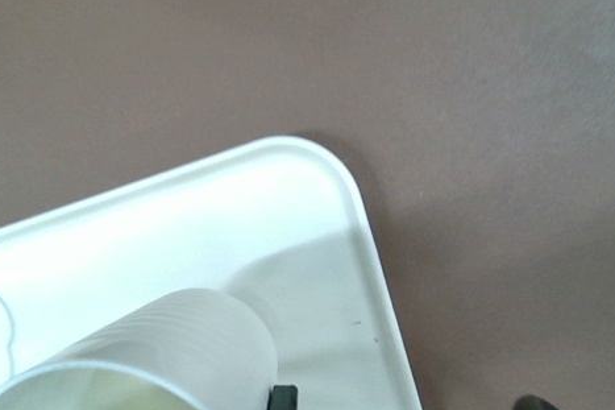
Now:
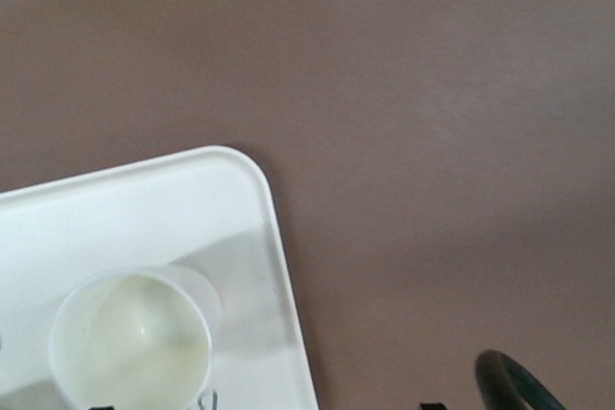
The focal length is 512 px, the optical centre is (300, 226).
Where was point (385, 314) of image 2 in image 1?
[544, 364]
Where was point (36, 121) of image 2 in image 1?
[50, 127]
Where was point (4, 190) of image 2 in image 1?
[21, 218]
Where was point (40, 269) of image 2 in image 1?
[70, 316]
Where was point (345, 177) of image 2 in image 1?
[471, 165]
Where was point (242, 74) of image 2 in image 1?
[310, 30]
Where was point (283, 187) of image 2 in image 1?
[380, 187]
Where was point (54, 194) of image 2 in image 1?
[78, 219]
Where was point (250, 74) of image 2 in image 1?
[321, 29]
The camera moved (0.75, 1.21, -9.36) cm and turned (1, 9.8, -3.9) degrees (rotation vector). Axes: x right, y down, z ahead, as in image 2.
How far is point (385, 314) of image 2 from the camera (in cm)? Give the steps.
Match in image 1: (544, 364)
Lens distortion: small
Corrected for the turn = (544, 364) rotated by (-1, -9.8, 3.9) degrees = (435, 377)
Shift in y = 377 − 314 = 63 px
Pixels from centre = 377 − 226 = 151 px
Depth = (focal length × move down − pixels from centre × move ahead) ÷ shift = (512 × 1.21 − 151 × (-9.36)) ÷ 63 = (619.52 − (-1413.36)) ÷ 63 = 2032.88 ÷ 63 = 32.3 cm
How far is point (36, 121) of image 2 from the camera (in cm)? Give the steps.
Match in image 1: (50, 127)
Lens distortion: small
Corrected for the turn = (50, 127) rotated by (-1, -9.8, 3.9) degrees = (-60, 105)
Shift in x = -60 − 36 = -96 px
Pixels from centre = -60 − 300 = -360 px
Depth = (focal length × move right − pixels from centre × move ahead) ÷ shift = (512 × 0.75 − (-360) × (-9.36)) ÷ (-96) = (384 − 3369.6) ÷ (-96) = -2985.6 ÷ (-96) = 31.1 cm
